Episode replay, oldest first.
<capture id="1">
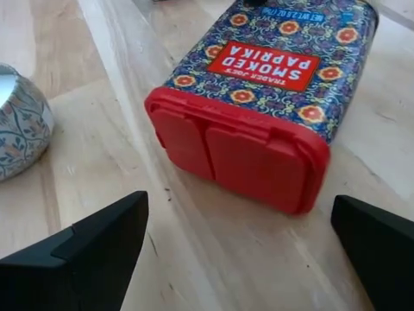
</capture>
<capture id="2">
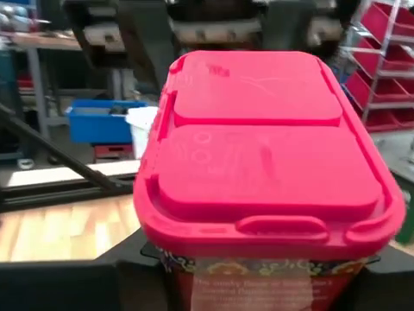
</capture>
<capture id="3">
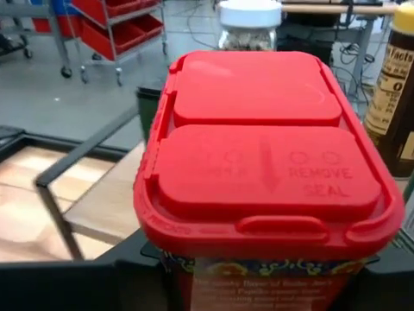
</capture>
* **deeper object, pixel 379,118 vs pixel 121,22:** pixel 121,22
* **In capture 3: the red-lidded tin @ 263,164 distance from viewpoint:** 2 in
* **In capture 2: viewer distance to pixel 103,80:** 123 in
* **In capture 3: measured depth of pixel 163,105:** 3 in
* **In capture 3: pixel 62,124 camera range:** 87 in
